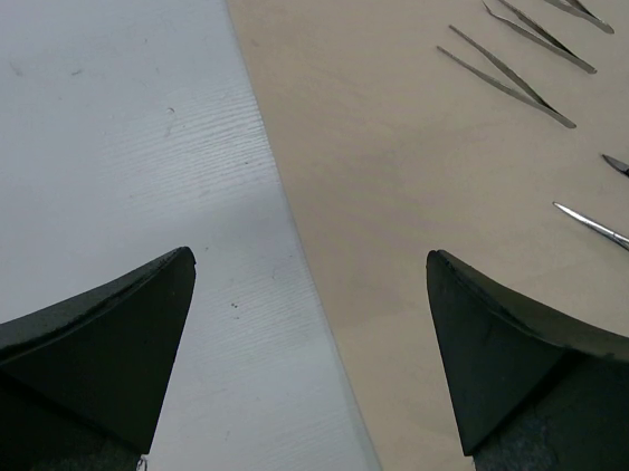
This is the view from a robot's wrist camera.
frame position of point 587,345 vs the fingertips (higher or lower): Lower.
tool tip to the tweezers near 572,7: 14.1 in.
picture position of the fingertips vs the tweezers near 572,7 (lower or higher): Lower.
